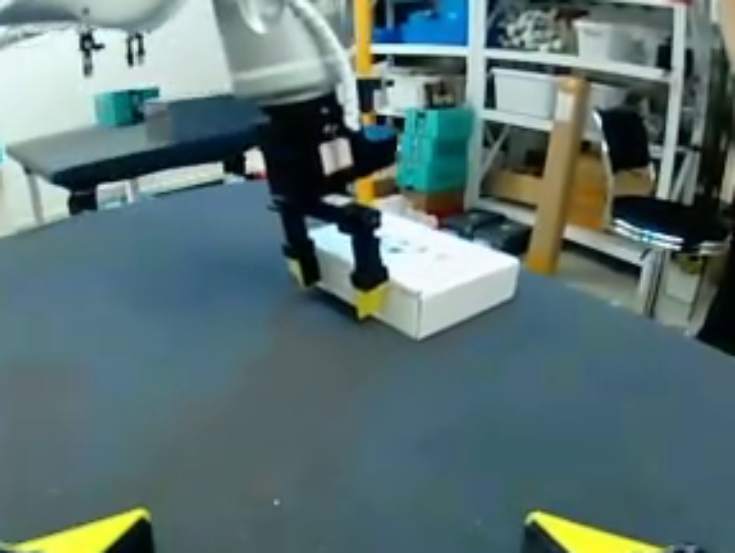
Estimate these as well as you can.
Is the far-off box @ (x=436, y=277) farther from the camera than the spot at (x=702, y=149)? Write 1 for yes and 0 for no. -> 0
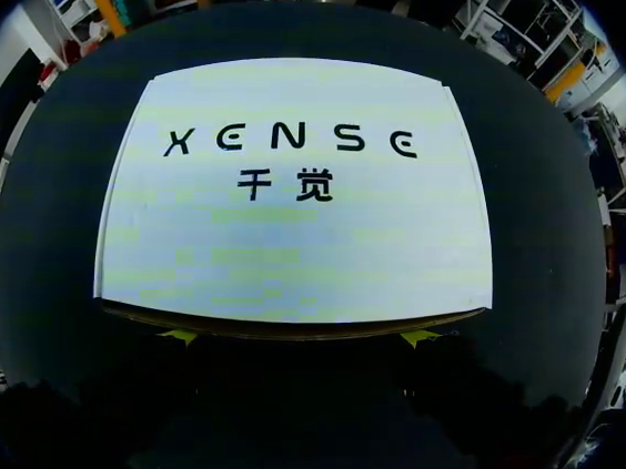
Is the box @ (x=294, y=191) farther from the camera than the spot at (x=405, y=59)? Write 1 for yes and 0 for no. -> 0
